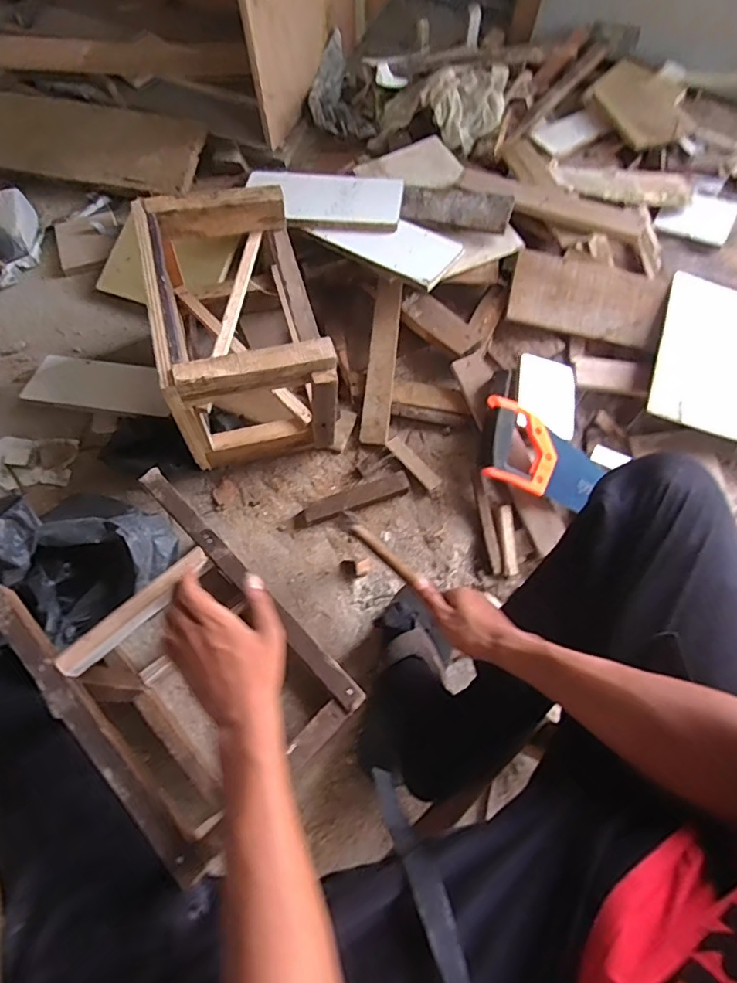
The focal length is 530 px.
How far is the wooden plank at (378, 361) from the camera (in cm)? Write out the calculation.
Edge pixels: (390, 276), (373, 446)
Actual size ≈ 29.2 cm
Size in the image = √((390 − 373)² + (446 − 276)²) = 171 px
Distance = focal length × actual size ÷ size in the image = 530 × 29.2 ÷ 171 = 90.5 cm
